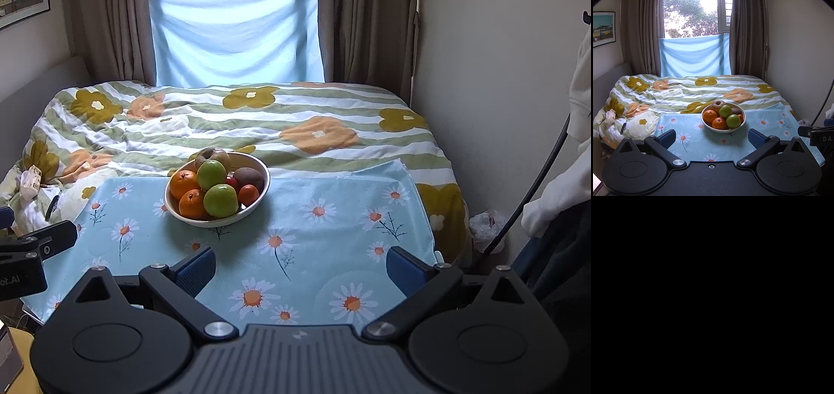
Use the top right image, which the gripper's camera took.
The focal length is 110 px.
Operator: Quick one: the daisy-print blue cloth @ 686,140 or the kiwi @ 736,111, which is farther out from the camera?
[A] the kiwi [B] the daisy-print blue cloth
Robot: [A]
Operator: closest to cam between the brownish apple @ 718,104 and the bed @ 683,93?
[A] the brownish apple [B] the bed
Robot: [A]
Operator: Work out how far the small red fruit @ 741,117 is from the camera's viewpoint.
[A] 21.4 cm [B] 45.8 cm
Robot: [B]
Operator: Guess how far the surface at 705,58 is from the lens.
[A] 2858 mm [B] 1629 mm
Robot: [B]
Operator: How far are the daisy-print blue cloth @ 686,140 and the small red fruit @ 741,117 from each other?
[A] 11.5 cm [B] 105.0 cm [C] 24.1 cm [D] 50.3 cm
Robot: [C]
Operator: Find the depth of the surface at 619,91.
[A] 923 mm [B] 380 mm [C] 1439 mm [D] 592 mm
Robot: [A]
